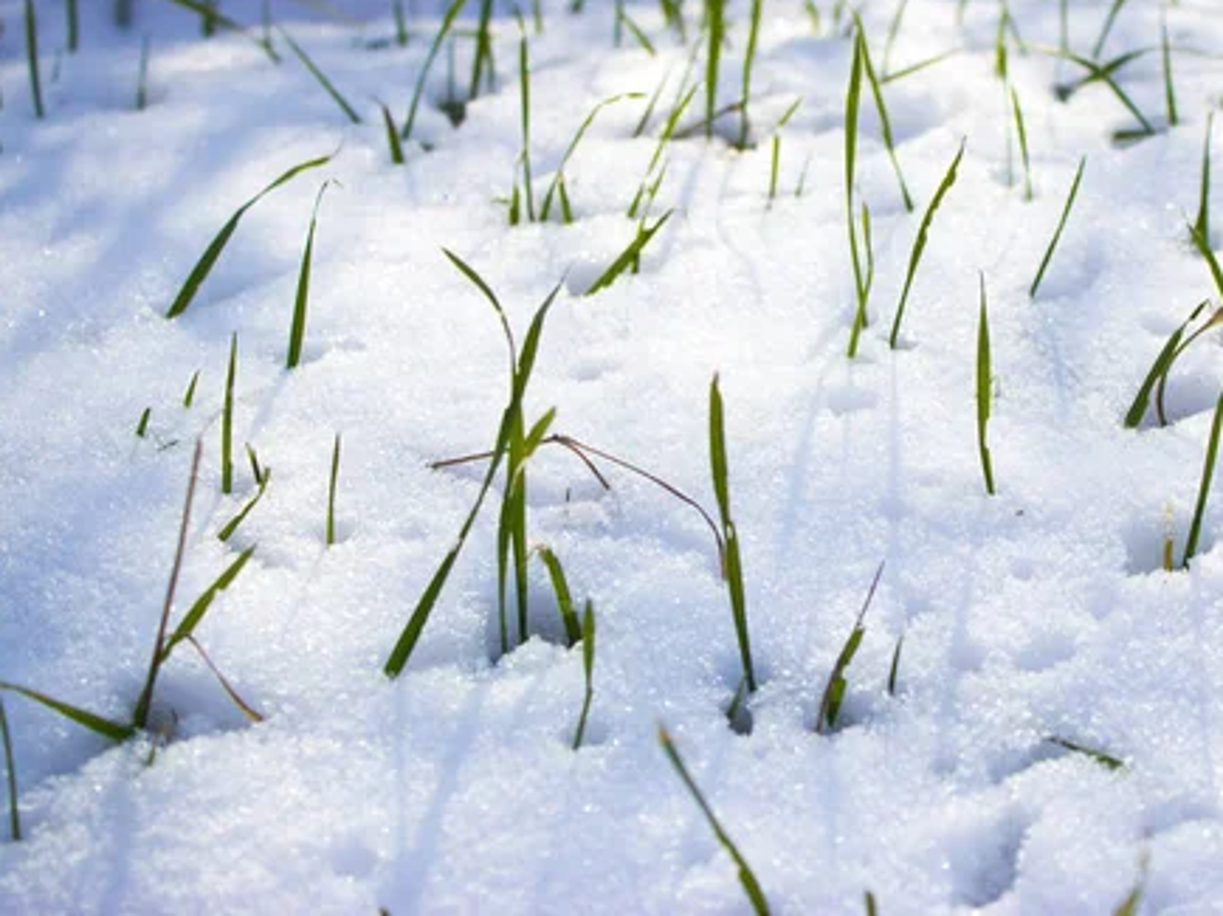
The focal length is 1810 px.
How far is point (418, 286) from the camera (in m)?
0.579
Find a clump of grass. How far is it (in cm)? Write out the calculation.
Position in the image: (514, 483)
Opposite edges: (395, 675), (553, 291)
Apparent size = √((553 − 395)² + (675 − 291)²) = 415 px
Actual size ≈ 10.6 cm
Depth = focal length × actual size / apparent size = 1810 × 10.6 / 415 = 46.2 cm
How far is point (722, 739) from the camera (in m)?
0.441
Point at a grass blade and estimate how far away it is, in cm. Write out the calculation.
Position in the image: (984, 390)
Opposite edges: (982, 280), (990, 494)
Apparent size = √((990 − 982)² + (494 − 280)²) = 214 px
Actual size ≈ 5.9 cm
Depth = focal length × actual size / apparent size = 1810 × 5.9 / 214 = 49.9 cm
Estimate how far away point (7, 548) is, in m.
0.477
